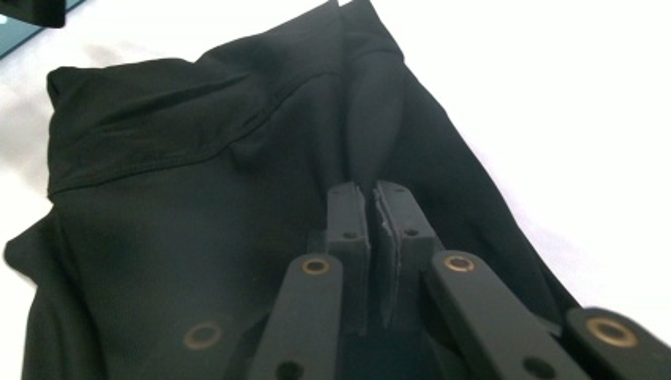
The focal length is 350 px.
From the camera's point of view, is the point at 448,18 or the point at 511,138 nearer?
the point at 511,138

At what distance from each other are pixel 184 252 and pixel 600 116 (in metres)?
0.199

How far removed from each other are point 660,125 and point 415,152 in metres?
0.101

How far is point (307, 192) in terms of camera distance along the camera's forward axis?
0.552ft

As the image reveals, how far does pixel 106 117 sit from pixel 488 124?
0.221 meters

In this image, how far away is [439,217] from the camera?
13.8 centimetres

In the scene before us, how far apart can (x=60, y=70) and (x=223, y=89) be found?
0.125 meters

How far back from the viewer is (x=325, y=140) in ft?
0.575

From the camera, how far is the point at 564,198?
0.454 ft

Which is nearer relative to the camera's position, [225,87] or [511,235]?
[511,235]

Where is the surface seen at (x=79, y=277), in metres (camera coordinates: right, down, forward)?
(-0.125, 0.043, 0.167)

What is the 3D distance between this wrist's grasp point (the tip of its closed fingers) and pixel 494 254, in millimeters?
50

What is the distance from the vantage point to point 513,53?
6.99 inches

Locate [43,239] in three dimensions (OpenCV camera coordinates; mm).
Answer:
(-152, 26, 178)

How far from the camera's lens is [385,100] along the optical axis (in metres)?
0.179

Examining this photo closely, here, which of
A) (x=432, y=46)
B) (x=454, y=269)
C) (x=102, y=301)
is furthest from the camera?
(x=432, y=46)

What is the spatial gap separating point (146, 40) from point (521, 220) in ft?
0.916

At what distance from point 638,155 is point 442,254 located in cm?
12.1

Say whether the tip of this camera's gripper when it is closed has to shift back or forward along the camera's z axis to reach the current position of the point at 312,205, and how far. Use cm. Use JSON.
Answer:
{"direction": "forward", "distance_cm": 5.2}

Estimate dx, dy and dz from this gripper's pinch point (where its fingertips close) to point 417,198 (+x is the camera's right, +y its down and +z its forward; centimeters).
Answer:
(2.6, -0.3, 3.4)

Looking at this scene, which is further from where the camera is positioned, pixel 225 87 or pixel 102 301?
pixel 225 87

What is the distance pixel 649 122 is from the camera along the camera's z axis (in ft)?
0.474

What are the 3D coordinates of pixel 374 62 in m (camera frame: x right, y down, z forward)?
(0.022, -0.072, 0.194)

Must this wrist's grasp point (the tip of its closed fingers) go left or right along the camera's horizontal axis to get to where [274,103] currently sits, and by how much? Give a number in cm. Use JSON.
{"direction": "left", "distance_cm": 4.3}

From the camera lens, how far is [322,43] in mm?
205

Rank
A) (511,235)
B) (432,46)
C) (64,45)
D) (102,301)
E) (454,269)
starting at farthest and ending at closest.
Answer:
(64,45) → (432,46) → (102,301) → (511,235) → (454,269)

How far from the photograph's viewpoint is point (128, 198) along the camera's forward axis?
18.3cm
